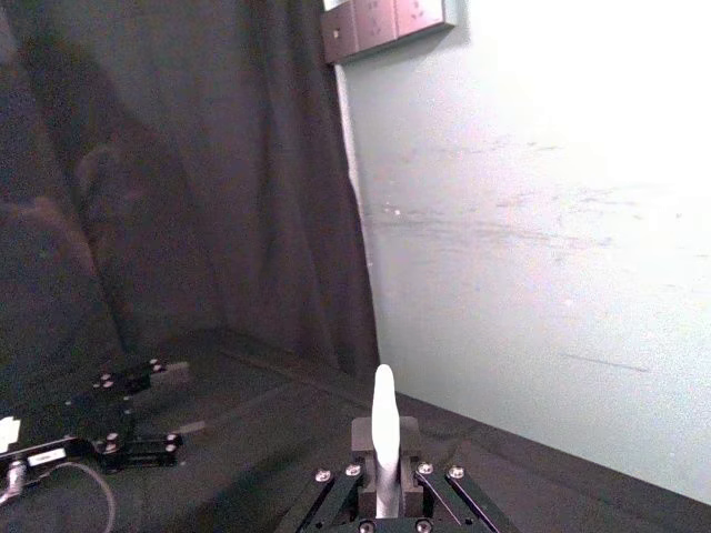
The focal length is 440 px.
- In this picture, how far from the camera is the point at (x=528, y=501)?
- 365 mm
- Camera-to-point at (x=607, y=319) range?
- 646 mm
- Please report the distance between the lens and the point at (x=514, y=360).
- 770 mm
